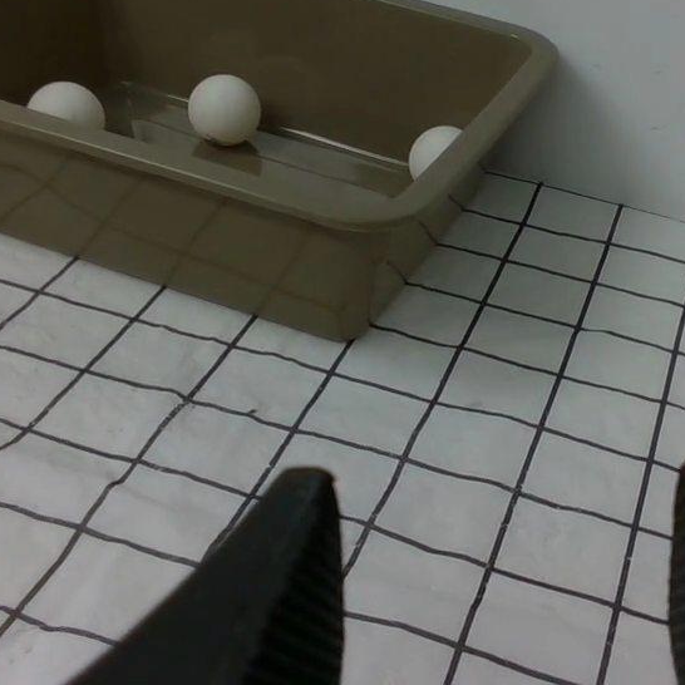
Measure the width of the table tennis ball at pixel 223,103 from the image. A rough figure will do.
4 cm
Tell me the distance from the viewpoint to the table tennis ball at pixel 223,103.
Options: 64 cm | 34 cm
64 cm
